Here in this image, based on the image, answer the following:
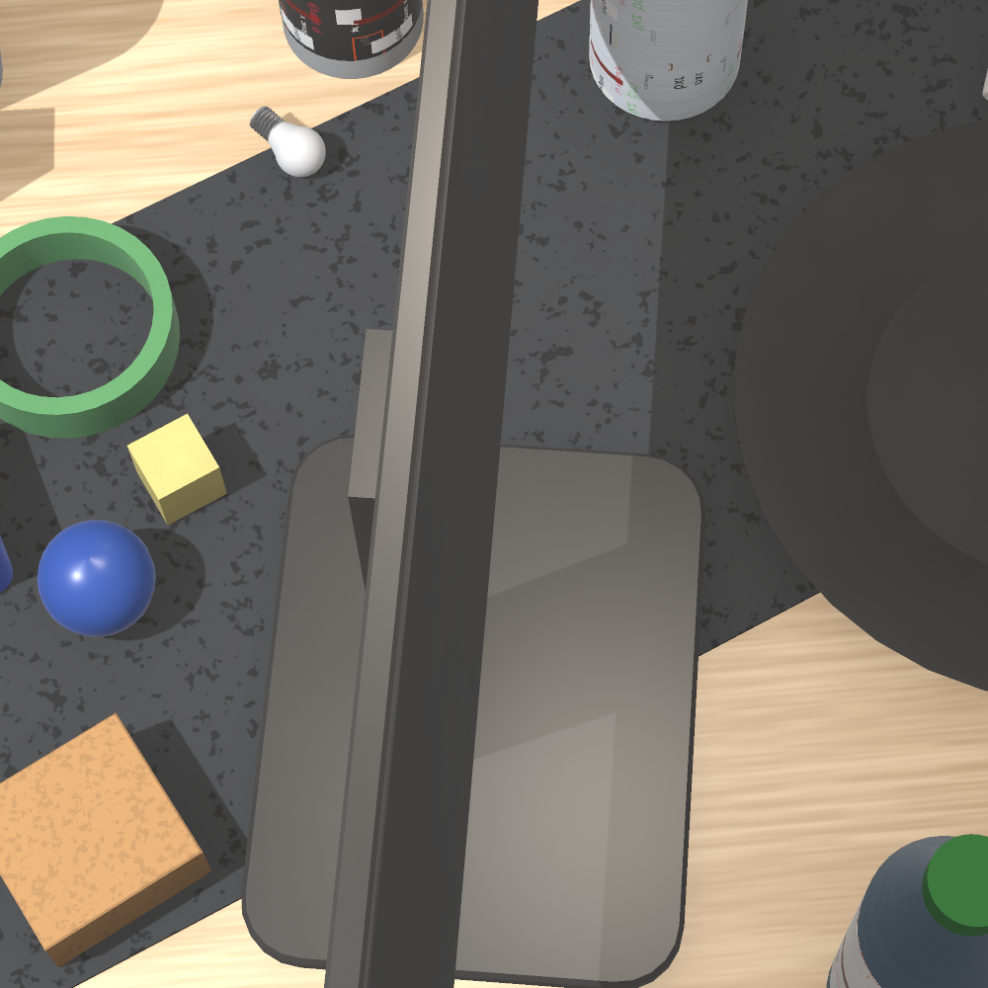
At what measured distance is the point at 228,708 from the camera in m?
1.039

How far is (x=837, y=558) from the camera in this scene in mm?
1045

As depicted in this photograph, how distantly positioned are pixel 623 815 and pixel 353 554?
15.2 centimetres

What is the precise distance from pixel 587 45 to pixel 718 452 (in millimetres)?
202

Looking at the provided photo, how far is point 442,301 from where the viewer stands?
0.614m

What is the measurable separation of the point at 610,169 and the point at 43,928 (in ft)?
1.323

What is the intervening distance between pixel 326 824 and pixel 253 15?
14.83 inches

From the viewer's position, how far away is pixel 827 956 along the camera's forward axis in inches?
39.31

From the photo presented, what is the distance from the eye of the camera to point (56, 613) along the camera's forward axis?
3.356 ft

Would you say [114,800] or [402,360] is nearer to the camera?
[402,360]

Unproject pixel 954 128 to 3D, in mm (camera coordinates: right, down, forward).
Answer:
(197, -156, 1117)

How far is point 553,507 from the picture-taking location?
1.059 meters

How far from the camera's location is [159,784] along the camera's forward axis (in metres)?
0.996

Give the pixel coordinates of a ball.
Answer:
[96,578]

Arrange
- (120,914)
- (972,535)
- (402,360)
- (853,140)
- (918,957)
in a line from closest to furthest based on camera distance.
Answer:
(402,360) < (918,957) < (120,914) < (972,535) < (853,140)

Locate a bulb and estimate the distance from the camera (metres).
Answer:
[289, 142], 1.113 metres

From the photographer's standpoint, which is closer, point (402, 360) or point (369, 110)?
point (402, 360)

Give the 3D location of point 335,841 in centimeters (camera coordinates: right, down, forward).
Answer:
(-6.1, 13.4, 100.7)

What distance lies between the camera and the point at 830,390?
1.077 m
